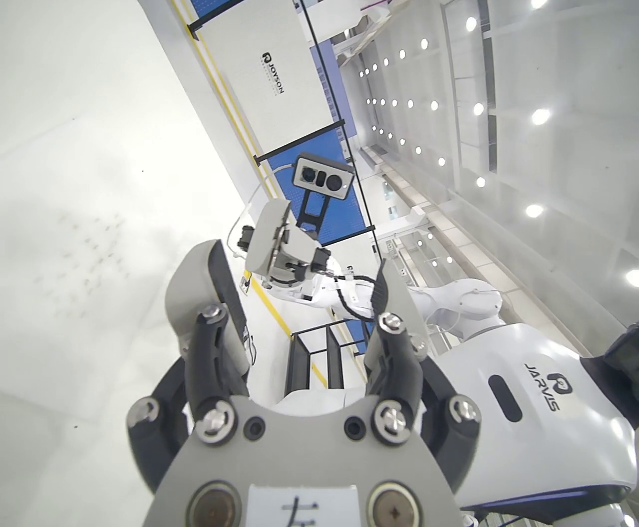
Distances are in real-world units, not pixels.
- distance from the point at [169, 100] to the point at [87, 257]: 1.3 ft.
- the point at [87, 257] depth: 0.8 ft.
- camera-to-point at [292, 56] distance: 7.4 ft.
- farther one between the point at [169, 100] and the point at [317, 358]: The point at [317, 358].
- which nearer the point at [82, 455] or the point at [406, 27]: The point at [82, 455].
